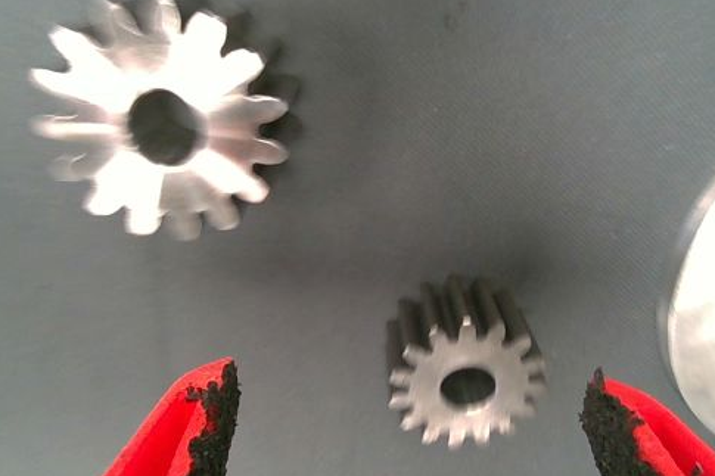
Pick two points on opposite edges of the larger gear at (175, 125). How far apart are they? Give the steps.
Real span ≈ 4.2 cm
Edge pixels: (66, 71), (256, 166)
Apparent span = sqrt((256 - 66)^2 + (166 - 71)^2) = 212 px
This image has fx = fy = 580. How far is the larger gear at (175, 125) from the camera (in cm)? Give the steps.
Depth = focal length * real span / apparent span = 580 * 4.2 / 212 = 11.5 cm
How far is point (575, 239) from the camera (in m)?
0.164
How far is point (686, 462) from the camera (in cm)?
7.5
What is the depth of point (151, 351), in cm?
18.1
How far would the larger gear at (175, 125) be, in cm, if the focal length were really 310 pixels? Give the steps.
Depth = focal length * real span / apparent span = 310 * 4.2 / 212 = 6.1 cm
